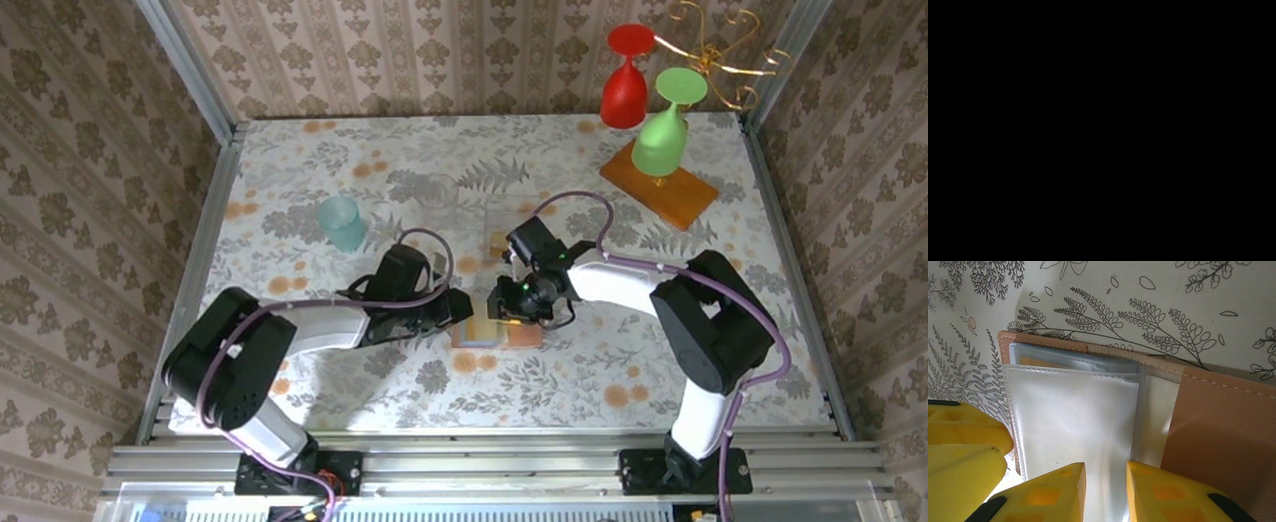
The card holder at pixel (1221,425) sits 5.1cm from the gripper's fingertips.
